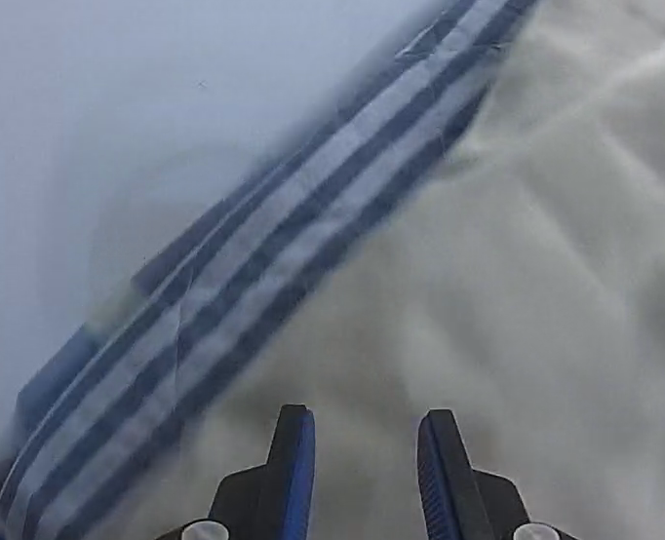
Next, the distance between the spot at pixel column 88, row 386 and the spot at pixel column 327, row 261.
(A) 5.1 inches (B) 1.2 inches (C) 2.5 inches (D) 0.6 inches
A
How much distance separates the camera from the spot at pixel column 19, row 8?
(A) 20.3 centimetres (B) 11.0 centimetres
A
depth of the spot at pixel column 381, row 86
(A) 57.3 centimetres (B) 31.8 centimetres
B
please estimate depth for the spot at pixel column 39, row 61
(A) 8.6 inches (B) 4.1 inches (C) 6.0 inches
A
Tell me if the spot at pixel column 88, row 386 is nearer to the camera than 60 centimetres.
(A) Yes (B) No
A
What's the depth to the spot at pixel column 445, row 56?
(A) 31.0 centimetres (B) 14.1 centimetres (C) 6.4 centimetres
A
